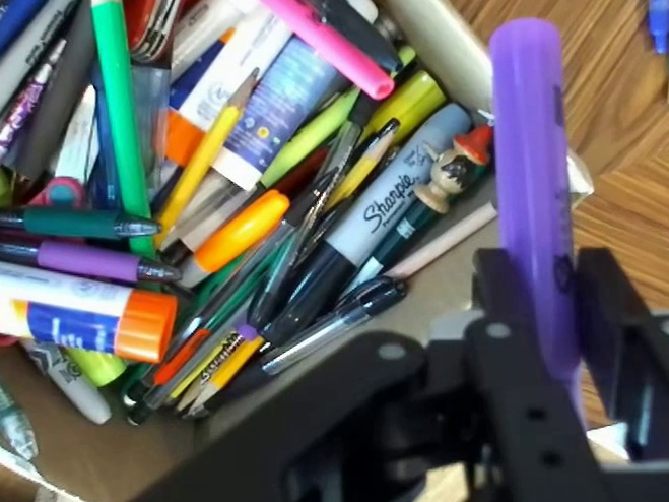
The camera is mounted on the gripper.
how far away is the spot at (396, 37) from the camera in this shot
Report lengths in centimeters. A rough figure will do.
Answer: Estimated at 32 centimeters.
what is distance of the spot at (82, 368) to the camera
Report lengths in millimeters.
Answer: Maybe 339 millimeters.
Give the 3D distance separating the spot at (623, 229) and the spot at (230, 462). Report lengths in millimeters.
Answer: It comes to 366 millimeters.
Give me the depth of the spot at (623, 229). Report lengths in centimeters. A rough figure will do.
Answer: The camera is 41 centimeters from the spot at (623, 229).
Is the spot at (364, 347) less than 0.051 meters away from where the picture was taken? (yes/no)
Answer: no
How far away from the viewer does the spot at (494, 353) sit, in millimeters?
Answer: Roughly 119 millimeters.
